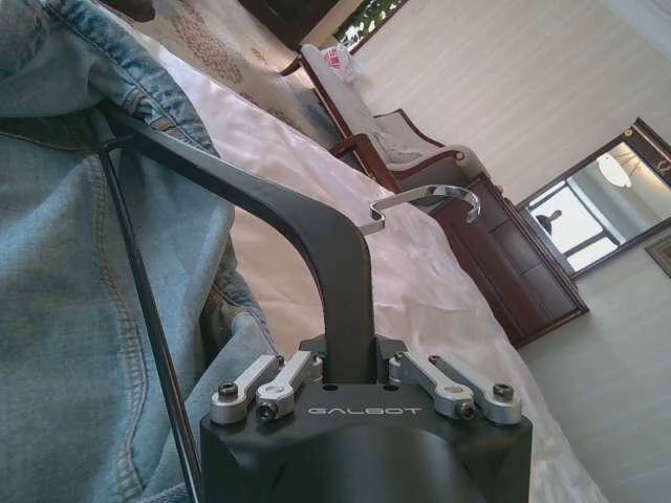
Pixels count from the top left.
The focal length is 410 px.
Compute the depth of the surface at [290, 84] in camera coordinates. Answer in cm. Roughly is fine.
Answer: 389 cm.
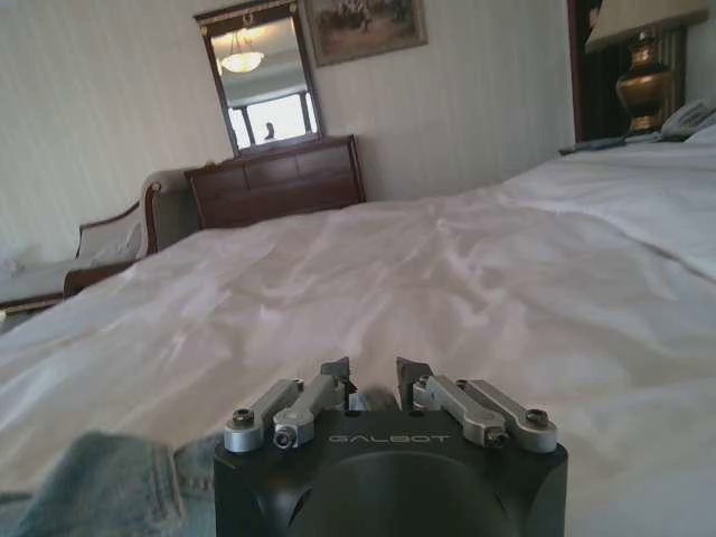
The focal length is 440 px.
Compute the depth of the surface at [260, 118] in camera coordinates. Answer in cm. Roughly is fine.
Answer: 325 cm.
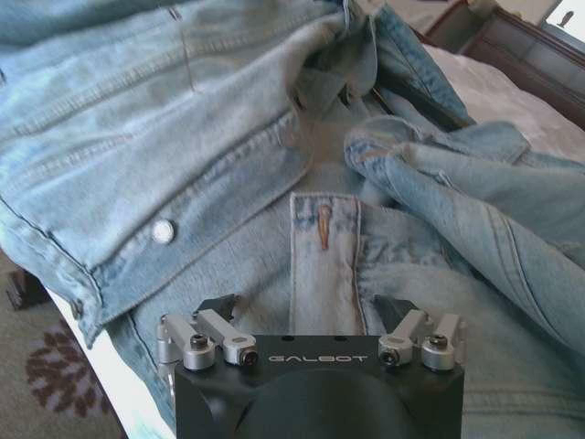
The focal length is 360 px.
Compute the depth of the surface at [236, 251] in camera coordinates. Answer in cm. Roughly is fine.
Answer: 24 cm.
